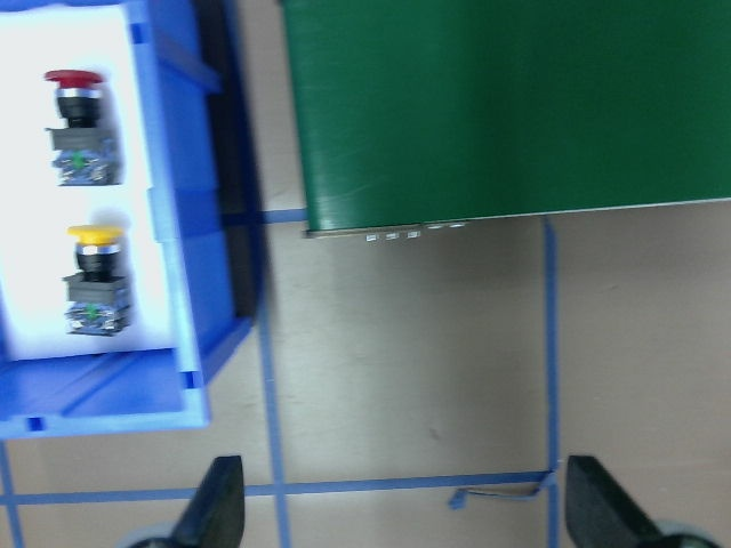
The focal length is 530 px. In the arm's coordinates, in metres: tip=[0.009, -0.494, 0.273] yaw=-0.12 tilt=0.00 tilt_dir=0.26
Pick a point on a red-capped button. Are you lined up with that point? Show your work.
Red-capped button: pixel (70, 79)
Where the gripper would land: (385, 307)
Error right in the image ≈ -0.208 m
Error up in the image ≈ 0.172 m
Image right, in the arm's axes = (cos(yaw), sin(yaw)) = (cos(-0.12), sin(-0.12)) = (0.993, -0.120)
Image up, in the arm's axes = (-sin(yaw), cos(yaw)) = (0.120, 0.993)
Move = error right * image right + error up * image up = -0.208 * (0.993, -0.120) + 0.172 * (0.120, 0.993) = (-0.186, 0.196) m
New position = tip + move = (0.009, -0.494) + (-0.186, 0.196) = (-0.177, -0.298) m
Distance to move = sqrt((-0.186)^2 + 0.196^2) = 0.270 m
Lined up (within 0.02 m)? 0.270 >= 0.02, so no
